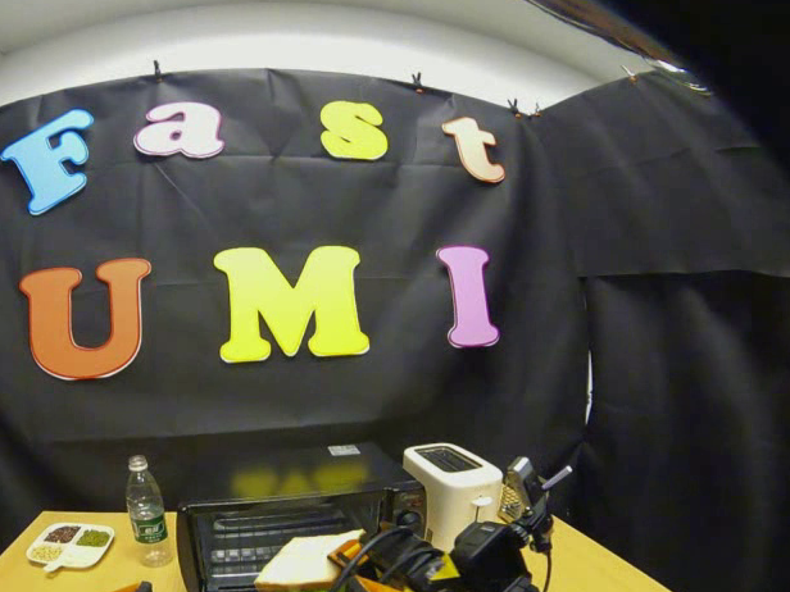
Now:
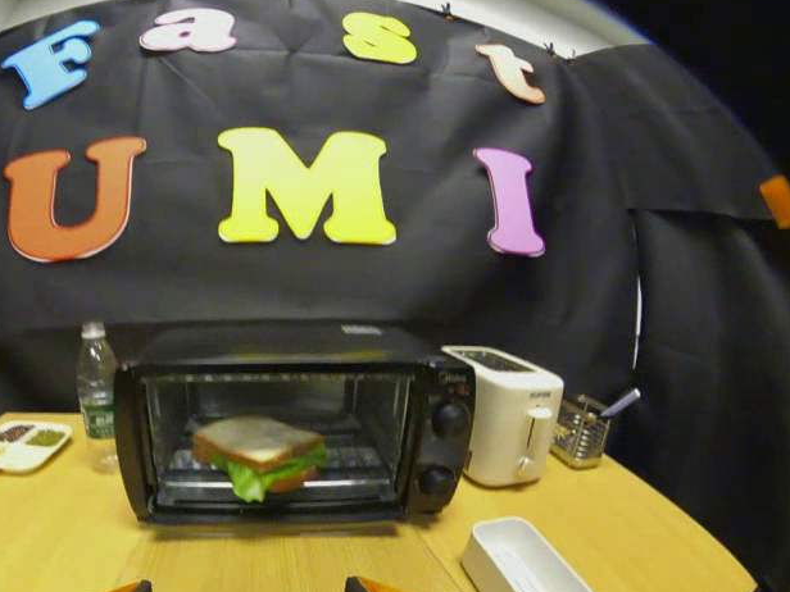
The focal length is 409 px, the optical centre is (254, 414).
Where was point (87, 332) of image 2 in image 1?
[134, 466]
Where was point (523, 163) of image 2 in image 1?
[481, 255]
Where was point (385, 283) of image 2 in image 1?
[362, 388]
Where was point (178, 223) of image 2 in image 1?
[185, 346]
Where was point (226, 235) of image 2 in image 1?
[227, 357]
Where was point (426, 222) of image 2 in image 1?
[395, 328]
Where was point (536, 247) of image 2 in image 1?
[491, 338]
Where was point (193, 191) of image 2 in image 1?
[194, 314]
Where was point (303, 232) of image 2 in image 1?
[291, 350]
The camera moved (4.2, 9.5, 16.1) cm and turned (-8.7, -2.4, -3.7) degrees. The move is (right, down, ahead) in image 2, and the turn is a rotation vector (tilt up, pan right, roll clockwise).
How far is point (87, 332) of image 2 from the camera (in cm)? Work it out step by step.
Match in image 1: (134, 466)
Lens distortion: too large to triangulate
Estimated depth: about 47.3 cm
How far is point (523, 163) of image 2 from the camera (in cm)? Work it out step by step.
Match in image 1: (481, 255)
Lens distortion: too large to triangulate
Estimated depth: about 57.4 cm
